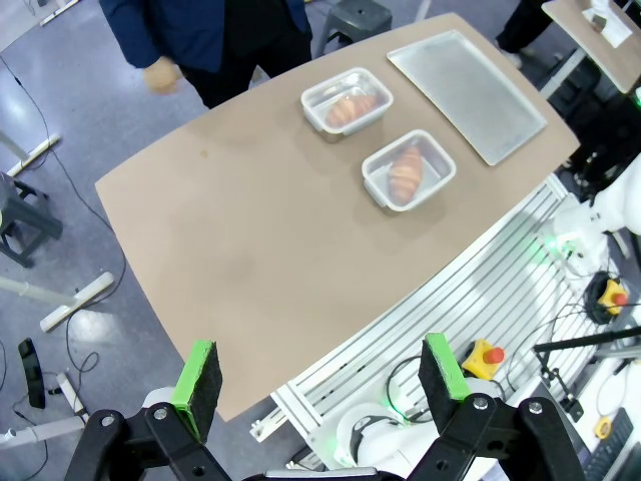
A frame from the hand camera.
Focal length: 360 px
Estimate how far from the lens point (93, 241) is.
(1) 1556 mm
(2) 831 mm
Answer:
(1) 1556 mm
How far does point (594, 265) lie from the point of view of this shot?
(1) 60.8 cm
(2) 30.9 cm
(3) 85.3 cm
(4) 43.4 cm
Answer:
(3) 85.3 cm
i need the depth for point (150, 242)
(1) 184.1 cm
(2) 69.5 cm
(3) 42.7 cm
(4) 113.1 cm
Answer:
(2) 69.5 cm
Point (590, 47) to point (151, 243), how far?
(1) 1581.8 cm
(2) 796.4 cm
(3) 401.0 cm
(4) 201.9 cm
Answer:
(4) 201.9 cm
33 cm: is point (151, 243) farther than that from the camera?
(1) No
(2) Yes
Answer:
(2) Yes
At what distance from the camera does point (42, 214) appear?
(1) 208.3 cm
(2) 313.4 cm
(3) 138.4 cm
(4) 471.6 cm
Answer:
(3) 138.4 cm
